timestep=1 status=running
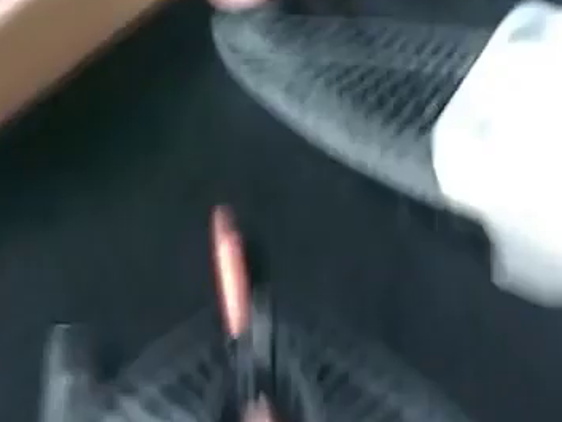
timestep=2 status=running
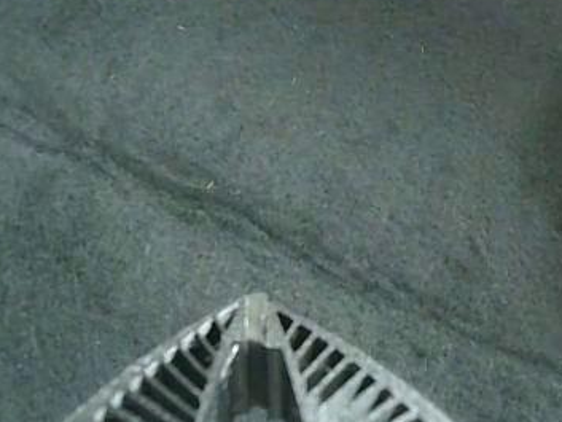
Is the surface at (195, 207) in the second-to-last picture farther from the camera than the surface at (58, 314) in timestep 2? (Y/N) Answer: Y
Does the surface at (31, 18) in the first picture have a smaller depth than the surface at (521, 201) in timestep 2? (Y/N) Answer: Y
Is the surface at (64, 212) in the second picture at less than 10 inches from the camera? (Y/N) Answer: Y
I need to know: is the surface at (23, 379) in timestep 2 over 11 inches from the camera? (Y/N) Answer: N
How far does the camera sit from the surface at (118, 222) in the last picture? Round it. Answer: 7 inches
